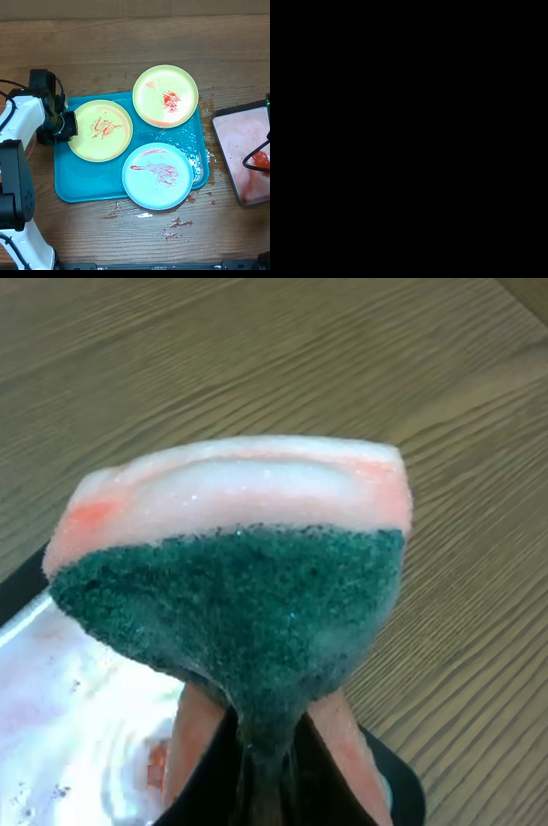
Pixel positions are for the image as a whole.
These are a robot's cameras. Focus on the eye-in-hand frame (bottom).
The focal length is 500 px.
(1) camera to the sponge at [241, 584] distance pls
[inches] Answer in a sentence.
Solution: Looking through the camera, the sponge at [241, 584] is about 3.0 inches away.
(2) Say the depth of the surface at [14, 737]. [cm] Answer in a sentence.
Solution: The surface at [14, 737] sits 28.2 centimeters from the camera.
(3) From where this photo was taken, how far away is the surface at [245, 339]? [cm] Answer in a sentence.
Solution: The distance from the camera to the surface at [245, 339] is 42.8 centimeters.
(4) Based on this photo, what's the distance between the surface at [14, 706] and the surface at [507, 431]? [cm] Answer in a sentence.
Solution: The surface at [14, 706] and the surface at [507, 431] are 43.2 centimeters apart.
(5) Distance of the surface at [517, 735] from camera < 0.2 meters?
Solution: no
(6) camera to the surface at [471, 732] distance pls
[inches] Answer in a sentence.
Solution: The surface at [471, 732] is at a depth of 13.0 inches.
